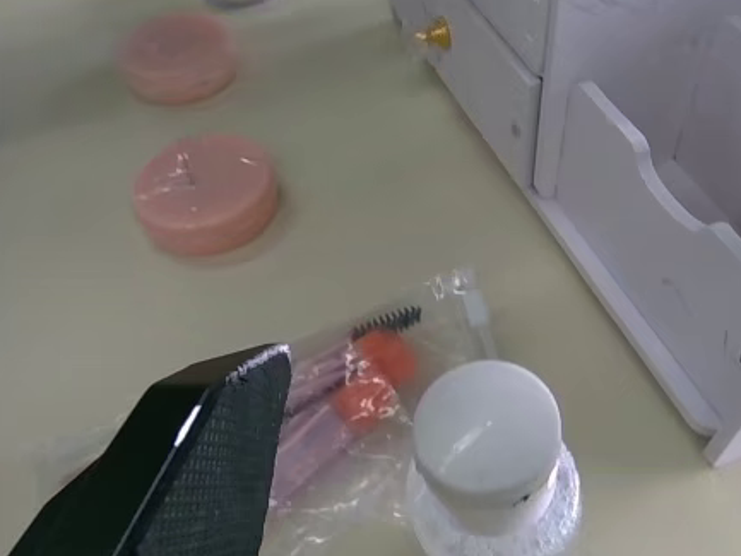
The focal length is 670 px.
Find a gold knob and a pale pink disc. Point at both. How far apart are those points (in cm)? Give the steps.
Gold knob: pixel (438, 35), depth ≈ 27.4 cm
Pale pink disc: pixel (206, 195), depth ≈ 25.9 cm
Offset in the image plane ≈ 11.3 cm
Depth offset = 27.4 - 25.9 = 1.5 cm
Straight-line distance = √(offset in the image plane² + depth offset²) = √(11.3² + 1.5²) = 11.4 cm
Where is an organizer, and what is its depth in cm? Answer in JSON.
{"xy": [666, 106], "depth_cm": 24.0}
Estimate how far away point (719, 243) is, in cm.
17.1
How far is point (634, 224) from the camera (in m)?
0.205
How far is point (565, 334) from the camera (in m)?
0.237
